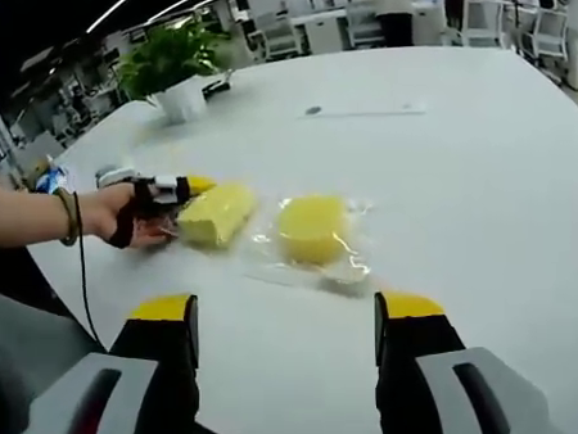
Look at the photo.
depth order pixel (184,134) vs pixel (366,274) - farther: Pixel (184,134).
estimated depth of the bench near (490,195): 28.4cm.
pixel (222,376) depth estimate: 22.9cm.
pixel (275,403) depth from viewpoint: 20.1cm.
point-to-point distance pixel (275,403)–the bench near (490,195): 34.2cm.
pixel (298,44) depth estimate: 284.7cm.
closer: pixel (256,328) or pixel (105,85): Pixel (256,328).
